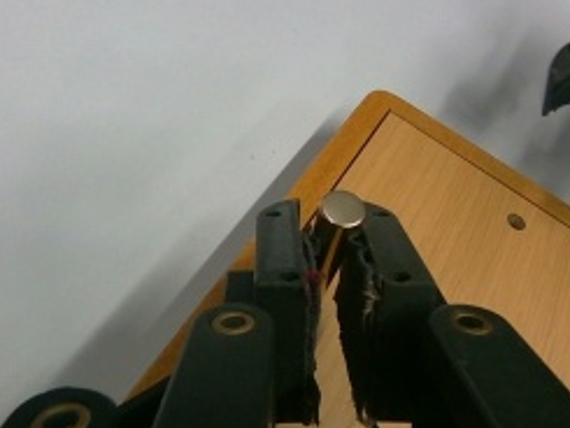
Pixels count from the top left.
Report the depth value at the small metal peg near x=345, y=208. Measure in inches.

approximately 3.3 inches

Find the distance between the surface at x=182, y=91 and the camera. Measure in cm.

approximately 16.9 centimeters

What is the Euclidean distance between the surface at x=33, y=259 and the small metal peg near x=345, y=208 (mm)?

approximately 85 millimeters

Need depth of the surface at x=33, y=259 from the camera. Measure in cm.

approximately 12.6 centimeters

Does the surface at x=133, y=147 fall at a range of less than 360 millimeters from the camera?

yes

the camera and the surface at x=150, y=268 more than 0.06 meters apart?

yes

